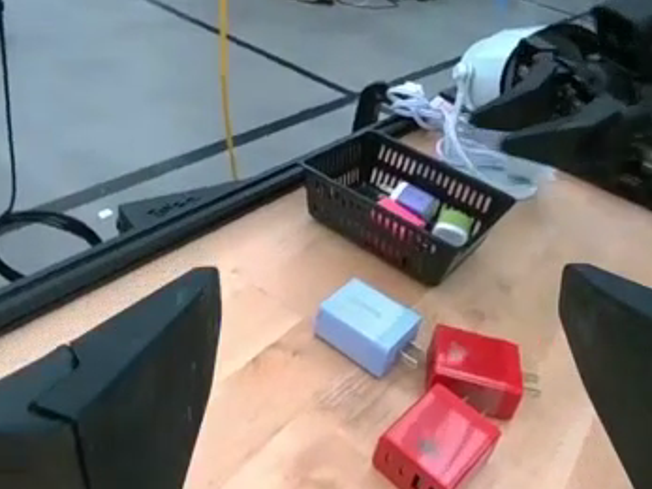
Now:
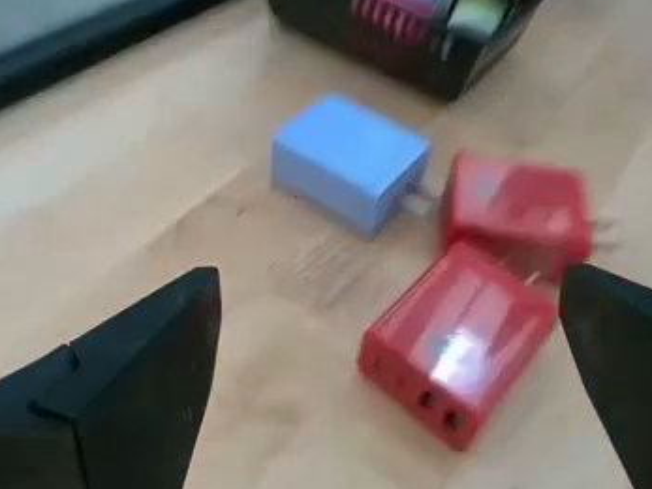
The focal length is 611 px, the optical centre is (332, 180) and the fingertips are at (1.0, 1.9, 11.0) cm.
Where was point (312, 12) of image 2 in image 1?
[340, 214]
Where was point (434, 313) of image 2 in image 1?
[421, 425]
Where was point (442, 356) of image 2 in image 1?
[426, 451]
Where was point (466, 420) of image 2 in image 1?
out of view
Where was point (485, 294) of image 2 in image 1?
[454, 417]
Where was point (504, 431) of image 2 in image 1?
out of view
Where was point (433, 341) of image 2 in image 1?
[420, 442]
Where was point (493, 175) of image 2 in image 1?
[461, 339]
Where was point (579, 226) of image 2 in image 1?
[517, 378]
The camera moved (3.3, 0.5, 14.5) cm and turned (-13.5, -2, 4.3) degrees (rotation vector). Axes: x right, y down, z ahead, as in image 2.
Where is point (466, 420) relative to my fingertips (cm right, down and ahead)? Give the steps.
In image 1: out of view, so can't triangulate
Depth by eye ≈ 18.4 cm
Right of the camera = (x - centre x) · depth / focal length = (466 - 332) · 18.4 / 611 = 4.0 cm
Down from the camera = (y - centre y) · depth / focal length = (420 - 180) · 18.4 / 611 = 7.2 cm
Offset = (right, down, depth) - fingertips = (4.0, 7.2, 18.4) - (1.0, 1.9, 11.0) = (3.0, 5.3, 7.4) cm
Would the fingertips close on that exact spot? no
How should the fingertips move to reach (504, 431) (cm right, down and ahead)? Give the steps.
In image 1: out of view, so can't triangulate
Depth by eye ≈ 20.1 cm
Right of the camera = (x - centre x) · depth / focal length = (504 - 332) · 20.1 / 611 = 5.7 cm
Down from the camera = (y - centre y) · depth / focal length = (431 - 180) · 20.1 / 611 = 8.3 cm
Offset = (right, down, depth) - fingertips = (5.7, 8.3, 20.1) - (1.0, 1.9, 11.0) = (4.7, 6.4, 9.1) cm
Would the fingertips close on that exact spot? no
